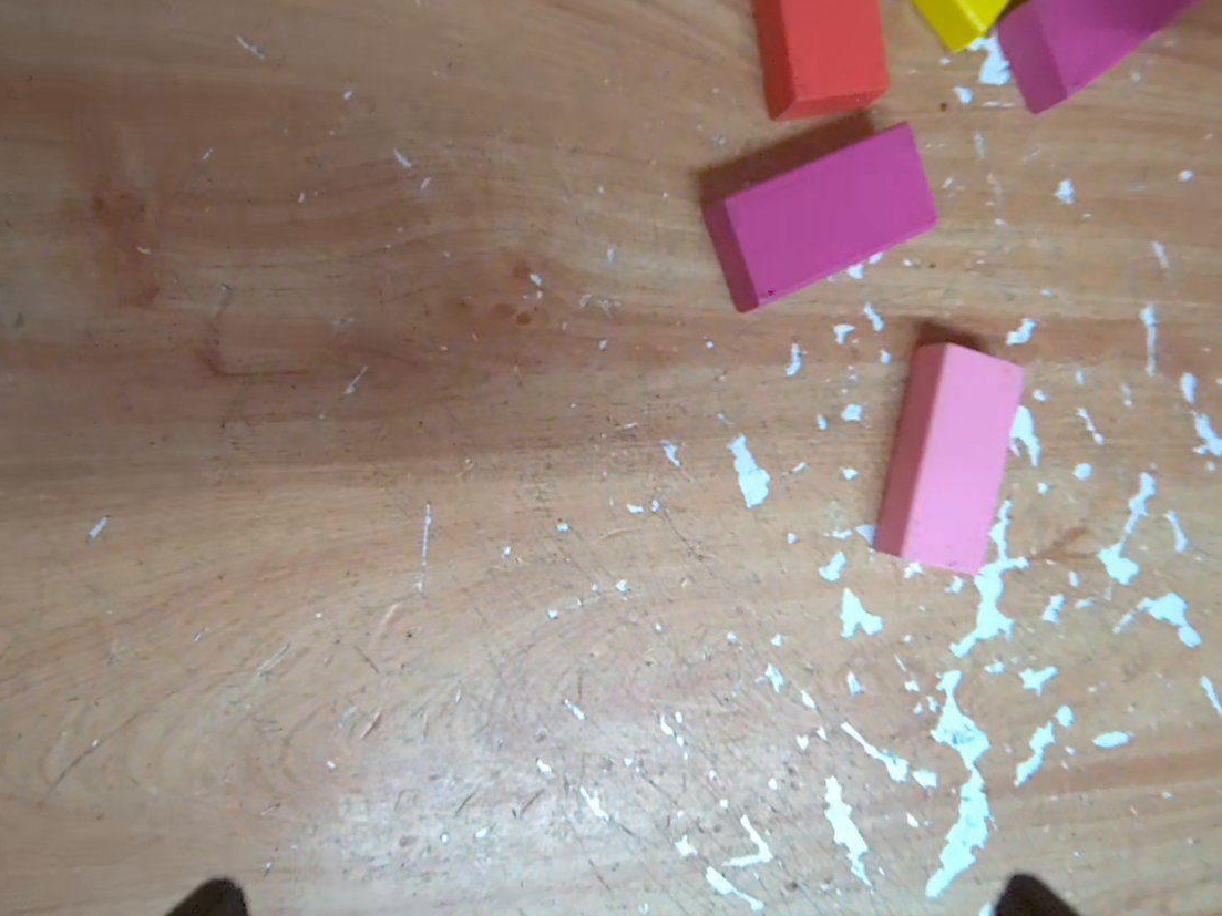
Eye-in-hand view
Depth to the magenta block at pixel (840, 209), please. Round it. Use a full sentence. The z-distance from the camera to the magenta block at pixel (840, 209) is 8 inches.
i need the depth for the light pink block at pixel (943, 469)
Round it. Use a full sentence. The light pink block at pixel (943, 469) appears at a camera distance of 9 inches.
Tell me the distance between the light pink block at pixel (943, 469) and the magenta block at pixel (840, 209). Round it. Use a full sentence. Measured in 3D, the distance from the light pink block at pixel (943, 469) to the magenta block at pixel (840, 209) is 3 inches.
